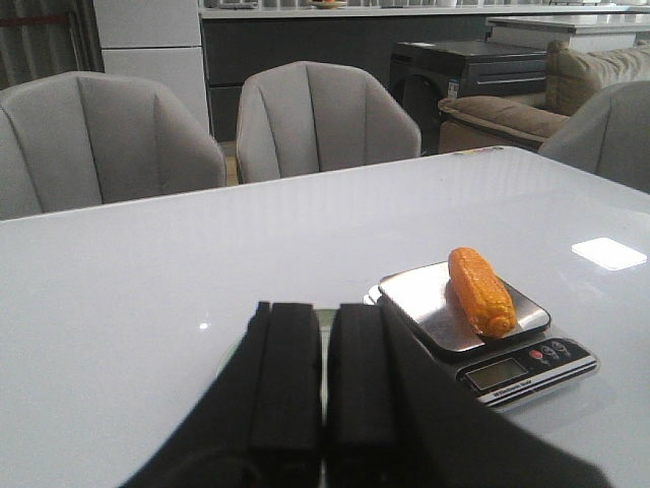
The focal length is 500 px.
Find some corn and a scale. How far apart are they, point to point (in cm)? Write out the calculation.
Corn: pixel (483, 297), depth ~ 46.8 cm
Scale: pixel (511, 370), depth ~ 45.3 cm
Offset across the image ~ 6.7 cm
Depth offset = 46.8 - 45.3 = 1.5 cm
Total distance = sqrt(offset across the image**2 + depth offset**2) = sqrt(6.7**2 + 1.5**2) = 6.9 cm
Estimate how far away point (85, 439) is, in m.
0.412
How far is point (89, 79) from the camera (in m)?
1.065
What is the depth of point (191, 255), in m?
0.691
